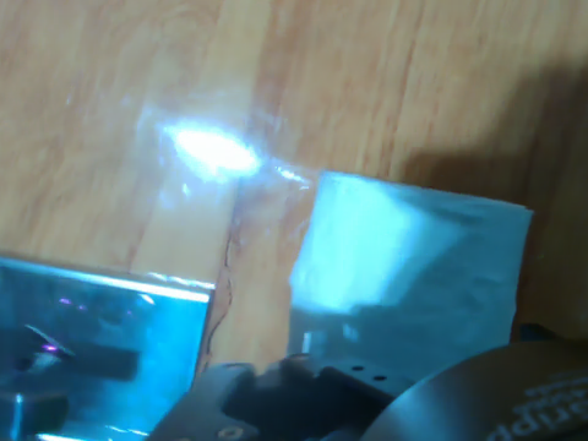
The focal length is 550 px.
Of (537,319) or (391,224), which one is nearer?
(391,224)

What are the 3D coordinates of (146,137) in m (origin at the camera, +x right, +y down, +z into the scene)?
(-0.077, -0.043, 0.296)

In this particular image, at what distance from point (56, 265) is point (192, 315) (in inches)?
2.99

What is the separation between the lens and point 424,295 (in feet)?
0.691

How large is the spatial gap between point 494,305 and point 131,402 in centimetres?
19.6

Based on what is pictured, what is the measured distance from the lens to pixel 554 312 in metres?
0.301

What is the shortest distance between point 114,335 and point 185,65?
14.5 centimetres

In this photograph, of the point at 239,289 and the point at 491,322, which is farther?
the point at 239,289

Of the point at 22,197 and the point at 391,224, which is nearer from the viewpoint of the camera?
the point at 391,224

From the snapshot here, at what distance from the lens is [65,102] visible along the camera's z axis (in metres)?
0.295

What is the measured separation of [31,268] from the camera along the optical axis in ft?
0.971

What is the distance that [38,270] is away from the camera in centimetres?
29.6

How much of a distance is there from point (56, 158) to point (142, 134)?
0.150 ft

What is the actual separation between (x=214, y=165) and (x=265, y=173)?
2.7 cm

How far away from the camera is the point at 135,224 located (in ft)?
0.983

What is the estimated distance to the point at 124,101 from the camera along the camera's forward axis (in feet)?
0.966

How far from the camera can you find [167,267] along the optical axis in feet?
0.989

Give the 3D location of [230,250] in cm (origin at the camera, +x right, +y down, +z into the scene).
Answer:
(-3.4, 1.6, 30.0)

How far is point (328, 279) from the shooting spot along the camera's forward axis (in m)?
0.223

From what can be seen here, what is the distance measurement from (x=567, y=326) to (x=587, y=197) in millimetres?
73

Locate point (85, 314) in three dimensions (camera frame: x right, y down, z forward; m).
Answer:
(-0.108, 0.049, 0.297)
